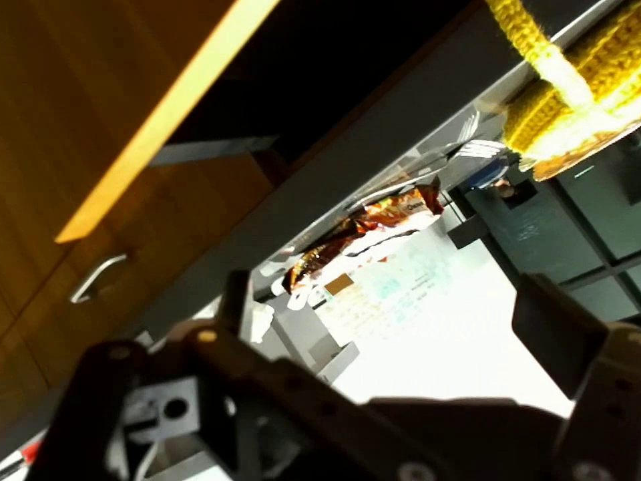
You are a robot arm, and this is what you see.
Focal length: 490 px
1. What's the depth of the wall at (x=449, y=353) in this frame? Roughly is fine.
approximately 193 in
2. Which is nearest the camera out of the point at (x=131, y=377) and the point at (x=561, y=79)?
the point at (x=131, y=377)
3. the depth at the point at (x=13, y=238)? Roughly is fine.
approximately 24 in
